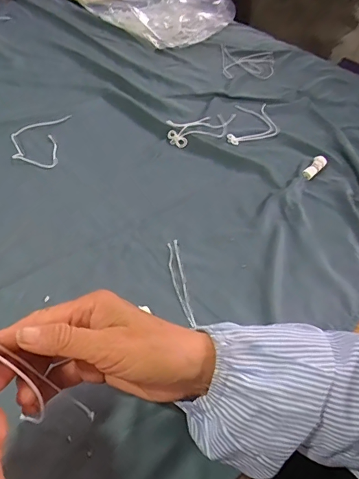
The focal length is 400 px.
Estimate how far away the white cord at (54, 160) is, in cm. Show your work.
Edges: (11, 158), (71, 115)
True size ≈ 11.1 cm
Size in pixels = √((71 - 11)² + (158 - 115)²) = 74 px
Depth = focal length · true size / size in pixels = 400 · 11.1 / 74 = 60.0 cm
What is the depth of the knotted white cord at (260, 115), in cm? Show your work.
Edges: (226, 134), (278, 134)
True size ≈ 9.2 cm
Size in pixels = 278 - 226 = 52 px
Depth = focal length · true size / size in pixels = 400 · 9.2 / 52 = 70.8 cm
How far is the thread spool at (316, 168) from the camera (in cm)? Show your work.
Edges: (324, 157), (305, 178)
True size ≈ 4.5 cm
Size in pixels = √((324 - 305)² + (178 - 157)²) = 28 px
Depth = focal length · true size / size in pixels = 400 · 4.5 / 28 = 64.3 cm
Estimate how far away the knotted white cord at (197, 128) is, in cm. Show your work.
Edges: (166, 123), (236, 116)
True size ≈ 11.8 cm
Size in pixels = √((236 - 166)² + (123 - 116)²) = 70 px
Depth = focal length · true size / size in pixels = 400 · 11.8 / 70 = 67.4 cm
